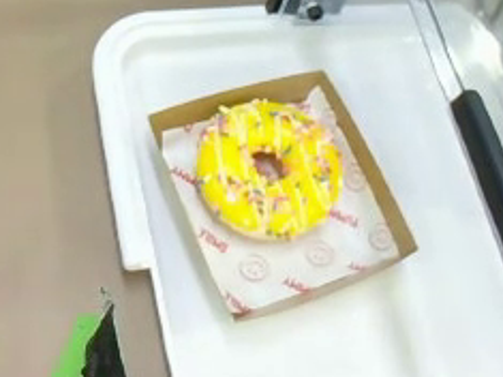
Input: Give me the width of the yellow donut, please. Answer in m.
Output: It's about 0.090 m across.
